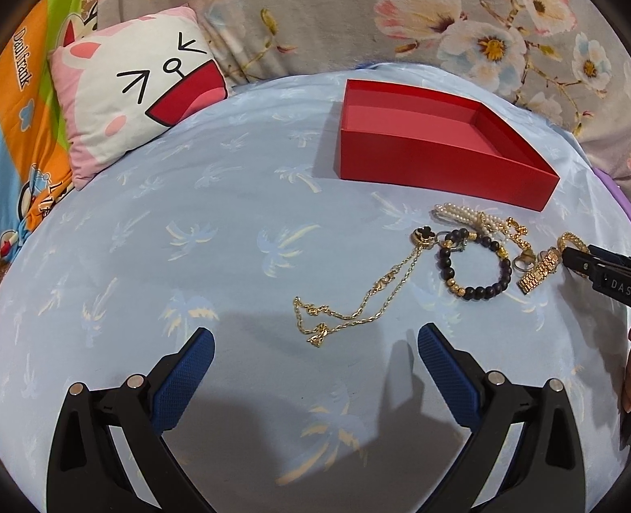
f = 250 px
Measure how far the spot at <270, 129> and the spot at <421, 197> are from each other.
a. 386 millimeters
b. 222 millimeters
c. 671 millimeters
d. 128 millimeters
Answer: b
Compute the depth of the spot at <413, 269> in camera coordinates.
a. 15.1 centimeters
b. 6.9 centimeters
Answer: a
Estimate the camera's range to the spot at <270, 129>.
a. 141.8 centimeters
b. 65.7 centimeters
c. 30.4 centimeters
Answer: c
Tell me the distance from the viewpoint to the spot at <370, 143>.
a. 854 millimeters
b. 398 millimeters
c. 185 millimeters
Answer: c
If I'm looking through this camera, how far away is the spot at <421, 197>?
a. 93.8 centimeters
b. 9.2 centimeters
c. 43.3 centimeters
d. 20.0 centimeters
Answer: d
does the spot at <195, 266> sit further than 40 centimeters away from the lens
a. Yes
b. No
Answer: b
